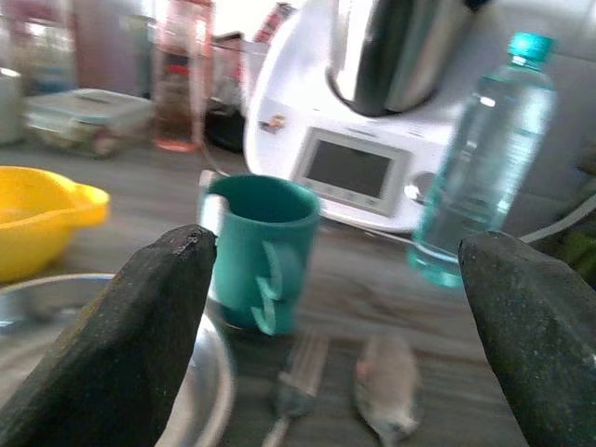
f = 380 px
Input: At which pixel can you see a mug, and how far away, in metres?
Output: column 265, row 248, 0.22 m
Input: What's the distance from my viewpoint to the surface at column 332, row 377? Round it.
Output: The surface at column 332, row 377 sits about 0.24 m away.
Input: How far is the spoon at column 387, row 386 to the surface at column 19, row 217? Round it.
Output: That's roughly 0.31 m.
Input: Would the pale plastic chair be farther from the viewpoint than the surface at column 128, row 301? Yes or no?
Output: I don't see the pale plastic chair anywhere in the frame.
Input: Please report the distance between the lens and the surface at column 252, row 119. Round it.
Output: Roughly 0.47 m.
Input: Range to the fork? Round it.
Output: Estimated at 0.23 m.
